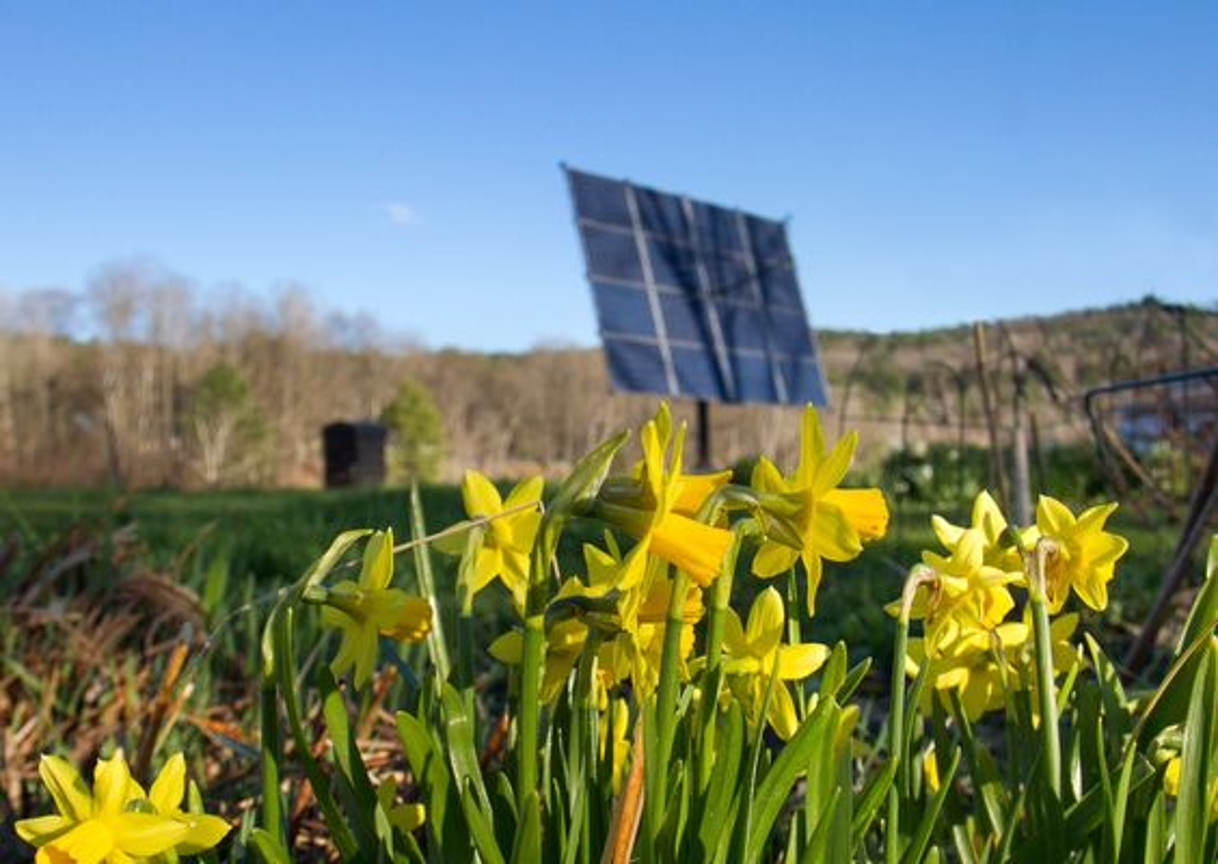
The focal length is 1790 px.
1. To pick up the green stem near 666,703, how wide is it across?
0.5 centimetres
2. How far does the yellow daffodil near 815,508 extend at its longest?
6.3 centimetres
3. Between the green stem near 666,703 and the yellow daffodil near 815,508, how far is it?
7.7 centimetres
